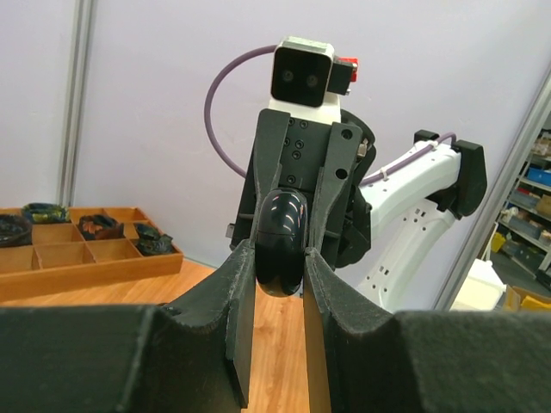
Q: Let me know the depth of the spot at [107, 41]. (in cm)
A: It's 78.9cm away.
Q: Which object, the spot at [298, 112] or the spot at [52, 193], has more distance to the camera?
A: That would be the spot at [52, 193].
Q: Say which is more distant from the camera: the spot at [401, 183] or the spot at [91, 53].
A: the spot at [91, 53]
Q: If I'm looking through this camera, how far away is the spot at [170, 249] in cm?
A: Maybe 73.3cm.
Q: is the spot at [358, 273] closer than 200cm to the camera
Reply YES or NO.
A: YES
